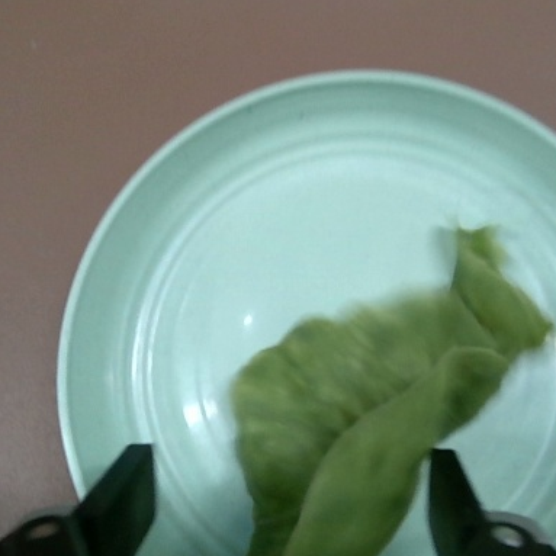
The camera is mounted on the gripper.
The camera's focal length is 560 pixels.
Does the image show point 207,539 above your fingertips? No.
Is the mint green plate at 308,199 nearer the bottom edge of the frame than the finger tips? No.
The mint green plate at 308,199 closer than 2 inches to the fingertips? No.
